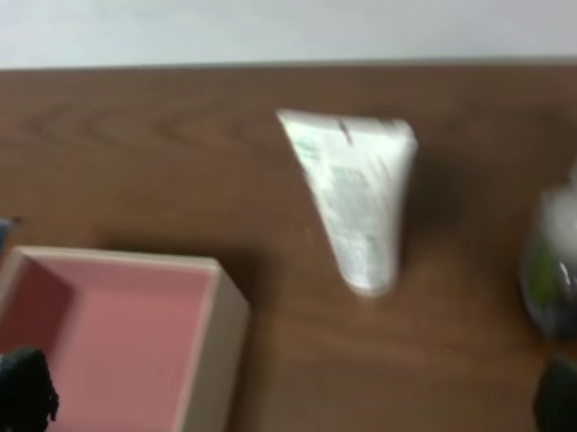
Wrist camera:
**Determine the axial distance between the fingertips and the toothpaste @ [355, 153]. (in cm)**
20.9 centimetres.

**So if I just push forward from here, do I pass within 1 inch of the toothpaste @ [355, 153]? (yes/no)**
No.

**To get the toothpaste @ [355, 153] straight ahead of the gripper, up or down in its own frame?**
Down.

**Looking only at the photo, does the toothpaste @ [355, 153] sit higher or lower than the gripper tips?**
Higher.

